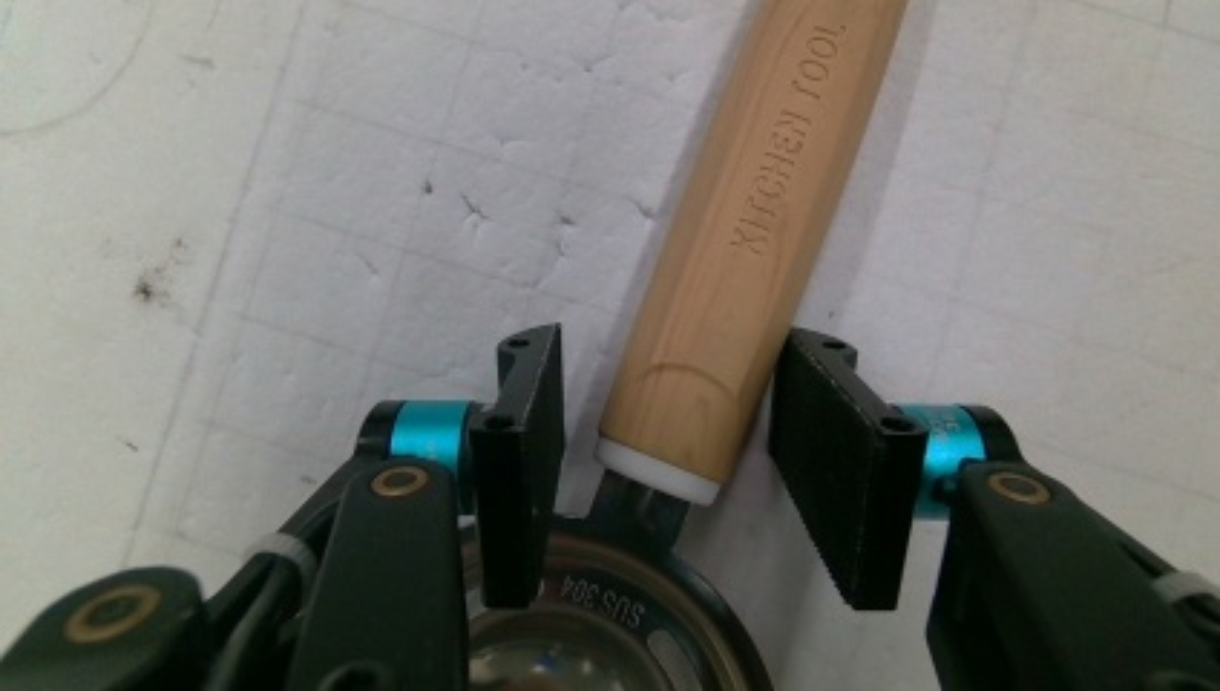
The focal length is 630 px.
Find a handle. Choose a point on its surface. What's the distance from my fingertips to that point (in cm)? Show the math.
Where the fingertips would meet: pixel (663, 387), depth ~ 11.4 cm
Handle: pixel (763, 188), depth ~ 9.3 cm
Forward = object depth - fingertip depth = 9.3 - 11.4 = -2.1 cm
Right of the fingertips ~ 1.3 cm
Down from the fingertips ~ -3.1 cm
Total distance = sqrt(forward**2 + right**2 + down**2) = sqrt((-2.1)**2 + 1.3**2 + (-3.1)**2) = 4.0 cm
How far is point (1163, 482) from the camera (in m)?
0.110
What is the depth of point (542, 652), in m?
0.088
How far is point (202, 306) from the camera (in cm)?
11.0
